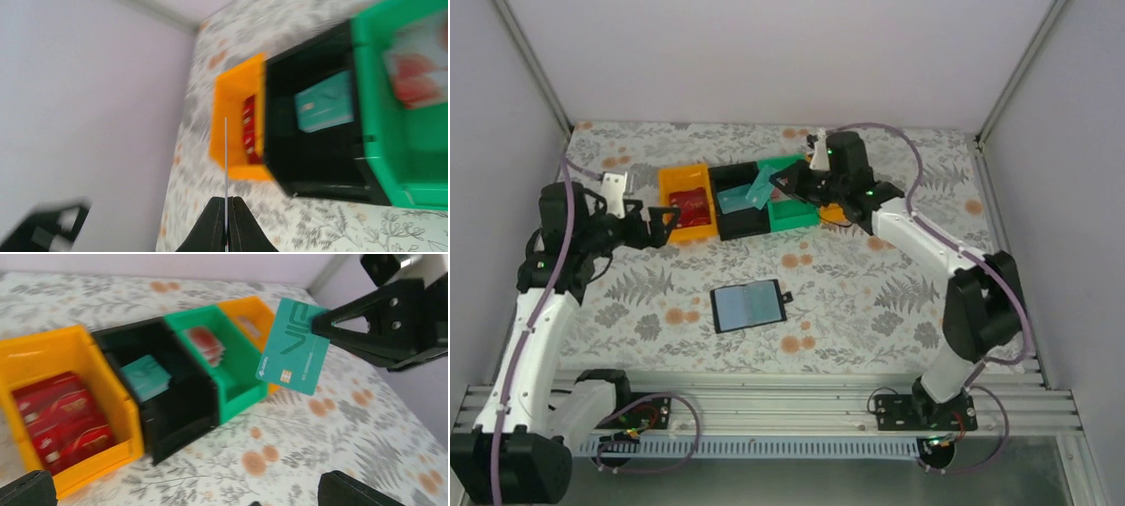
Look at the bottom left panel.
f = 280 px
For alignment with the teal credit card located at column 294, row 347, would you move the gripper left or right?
Right

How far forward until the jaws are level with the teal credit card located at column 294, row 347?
~7.1in

